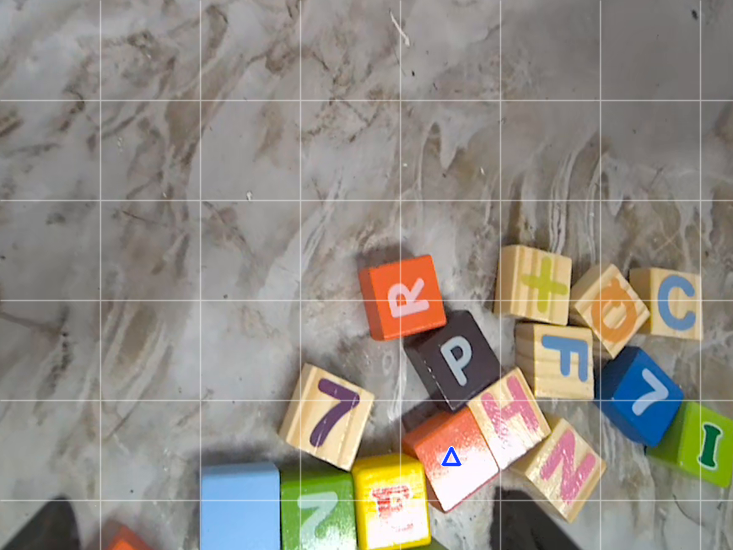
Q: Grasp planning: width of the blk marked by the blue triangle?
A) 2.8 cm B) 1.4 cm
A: A
